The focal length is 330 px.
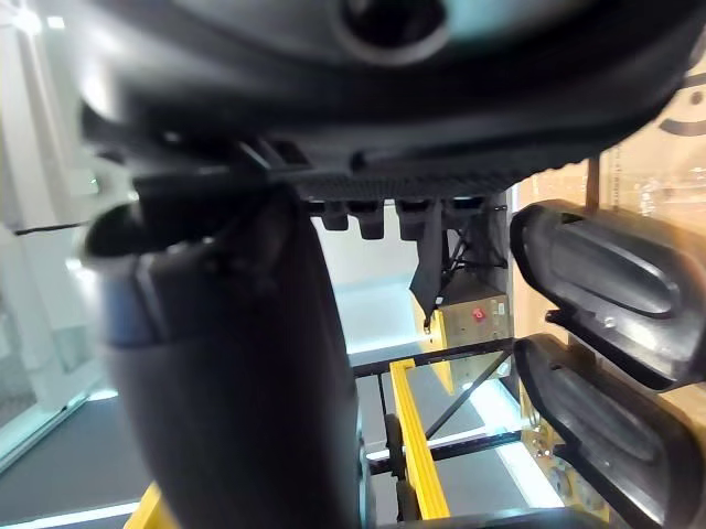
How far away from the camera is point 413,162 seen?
0.063m

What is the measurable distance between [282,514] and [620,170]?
431 mm

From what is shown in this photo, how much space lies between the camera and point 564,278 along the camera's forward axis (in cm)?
43.1

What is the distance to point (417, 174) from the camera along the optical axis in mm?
69

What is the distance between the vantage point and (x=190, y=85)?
5.0 cm

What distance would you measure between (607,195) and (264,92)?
1.413 feet

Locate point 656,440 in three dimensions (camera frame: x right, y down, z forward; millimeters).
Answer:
(303, 174, 336)

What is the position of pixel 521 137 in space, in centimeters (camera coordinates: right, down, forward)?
(2.7, -2.2, 5.6)

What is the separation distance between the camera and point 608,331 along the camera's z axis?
1.255ft

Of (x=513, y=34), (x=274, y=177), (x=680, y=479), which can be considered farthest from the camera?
(x=680, y=479)

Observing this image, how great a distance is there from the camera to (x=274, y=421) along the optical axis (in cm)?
5.7

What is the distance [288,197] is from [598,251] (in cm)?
40.7

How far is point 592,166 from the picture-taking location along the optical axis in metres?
0.382

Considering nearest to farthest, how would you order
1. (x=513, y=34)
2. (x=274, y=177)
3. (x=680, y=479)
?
(x=513, y=34)
(x=274, y=177)
(x=680, y=479)

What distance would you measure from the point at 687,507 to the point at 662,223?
288 millimetres

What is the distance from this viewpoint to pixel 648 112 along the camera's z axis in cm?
5.6

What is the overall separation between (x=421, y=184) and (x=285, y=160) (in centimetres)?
3.1

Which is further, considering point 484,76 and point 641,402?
point 641,402

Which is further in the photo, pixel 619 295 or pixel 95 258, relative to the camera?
pixel 619 295

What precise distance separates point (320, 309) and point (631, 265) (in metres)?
0.383

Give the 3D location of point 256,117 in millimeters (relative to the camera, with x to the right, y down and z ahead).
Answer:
(-17, -24, 53)

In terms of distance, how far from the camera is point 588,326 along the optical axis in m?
0.415

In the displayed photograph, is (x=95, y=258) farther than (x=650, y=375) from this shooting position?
No
